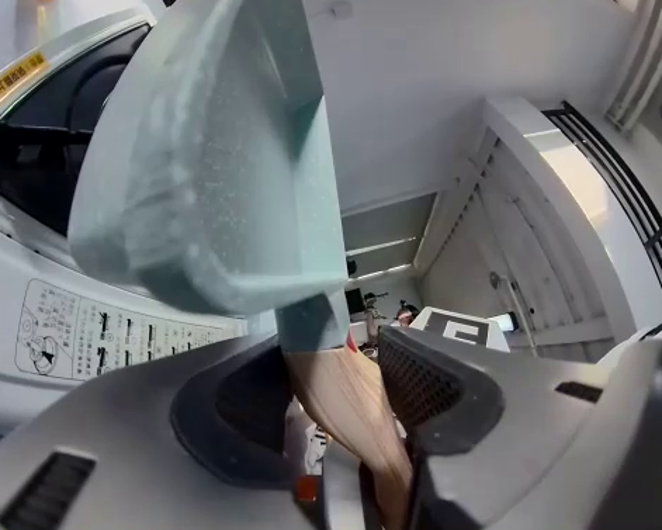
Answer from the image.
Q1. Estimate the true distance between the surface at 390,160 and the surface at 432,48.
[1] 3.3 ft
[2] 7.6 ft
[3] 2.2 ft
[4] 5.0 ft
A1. [1] 3.3 ft

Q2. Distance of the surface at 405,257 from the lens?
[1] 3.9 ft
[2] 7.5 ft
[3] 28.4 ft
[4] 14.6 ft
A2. [4] 14.6 ft

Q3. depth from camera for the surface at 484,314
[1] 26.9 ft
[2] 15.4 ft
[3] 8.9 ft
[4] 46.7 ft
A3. [3] 8.9 ft

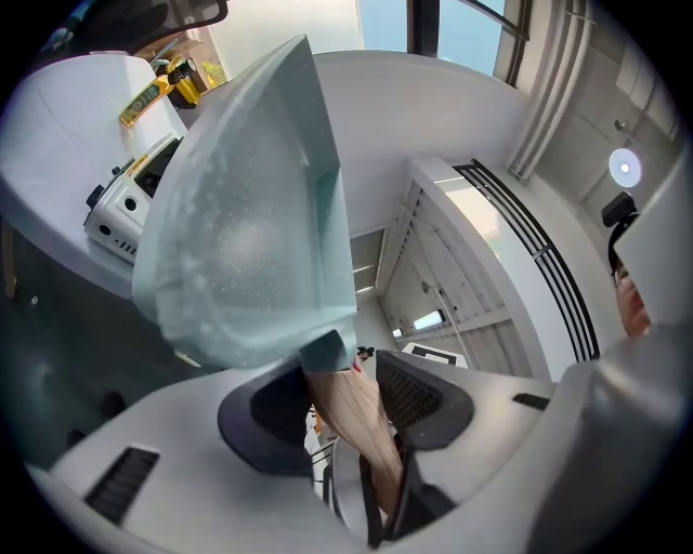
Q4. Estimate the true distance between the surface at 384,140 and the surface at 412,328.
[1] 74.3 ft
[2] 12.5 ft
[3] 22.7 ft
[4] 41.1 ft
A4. [2] 12.5 ft

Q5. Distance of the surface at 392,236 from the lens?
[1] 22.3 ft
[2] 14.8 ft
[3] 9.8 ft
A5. [3] 9.8 ft

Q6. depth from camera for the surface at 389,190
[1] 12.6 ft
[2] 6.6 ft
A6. [2] 6.6 ft

